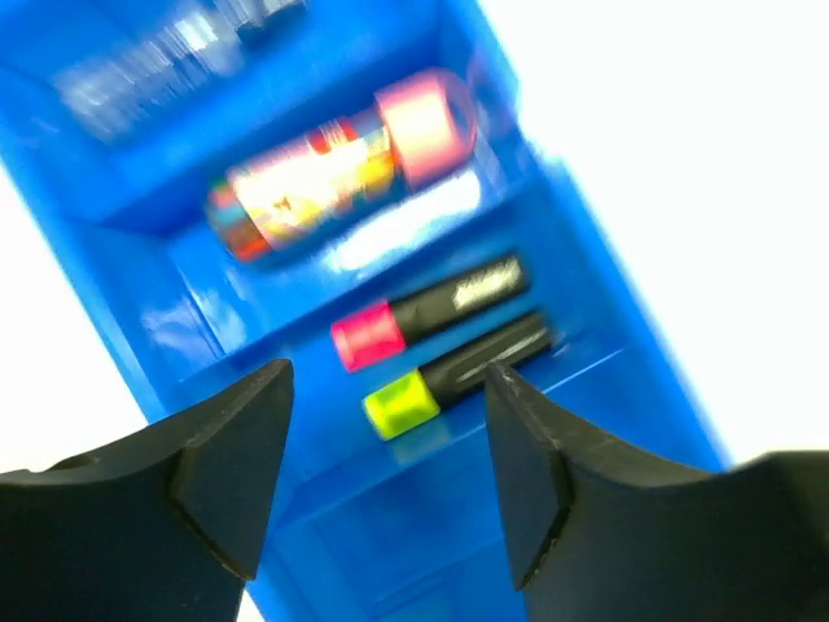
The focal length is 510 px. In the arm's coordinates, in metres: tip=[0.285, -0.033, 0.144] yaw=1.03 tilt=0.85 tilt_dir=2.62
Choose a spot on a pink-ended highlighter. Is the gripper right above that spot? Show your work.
Pink-ended highlighter: at (372, 336)
Where the gripper would land: (401, 339)
Error right in the image: about -0.015 m
Error up in the image: about 0.002 m
Image right, in the arm's axes = (cos(yaw), sin(yaw)) = (cos(1.03), sin(1.03)) = (0.515, 0.857)
Image up, in the arm's axes = (-sin(yaw), cos(yaw)) = (-0.857, 0.515)
Move = error right * image right + error up * image up = -0.015 * (0.515, 0.857) + 0.002 * (-0.857, 0.515) = (-0.009, -0.012) m
Goal = tip + move = (0.285, -0.033) + (-0.009, -0.012) = (0.276, -0.045) m
Distance to move = sqrt((-0.009)^2 + (-0.012)^2) = 0.015 m
Lined up (within 0.02 m)? 0.015 < 0.02, so yes
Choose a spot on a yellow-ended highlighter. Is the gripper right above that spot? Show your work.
Yellow-ended highlighter: at (419, 395)
Where the gripper would land: (401, 339)
Error right in the image: about 0.009 m
Error up in the image: about -0.029 m
Image right, in the arm's axes = (cos(yaw), sin(yaw)) = (cos(1.03), sin(1.03)) = (0.515, 0.857)
Image up, in the arm's axes = (-sin(yaw), cos(yaw)) = (-0.857, 0.515)
Move = error right * image right + error up * image up = 0.009 * (0.515, 0.857) + (-0.029) * (-0.857, 0.515) = (0.029, -0.007) m
Goal = tip + move = (0.285, -0.033) + (0.029, -0.007) = (0.314, -0.040) m
Distance to move = sqrt(0.029^2 + (-0.007)^2) = 0.030 m
Lined up (within 0.02 m)? 0.030 >= 0.02, so no
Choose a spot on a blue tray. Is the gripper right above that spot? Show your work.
Blue tray: at (384, 534)
Where the gripper would land: (401, 339)
Error right in the image: about -0.010 m
Error up in the image: about -0.113 m
Image right, in the arm's axes = (cos(yaw), sin(yaw)) = (cos(1.03), sin(1.03)) = (0.515, 0.857)
Image up, in the arm's axes = (-sin(yaw), cos(yaw)) = (-0.857, 0.515)
Move = error right * image right + error up * image up = -0.010 * (0.515, 0.857) + (-0.113) * (-0.857, 0.515) = (0.092, -0.067) m
Goal = tip + move = (0.285, -0.033) + (0.092, -0.067) = (0.377, -0.100) m
Distance to move = sqrt(0.092^2 + (-0.067)^2) = 0.114 m
Lined up (within 0.02 m)? 0.114 >= 0.02, so no
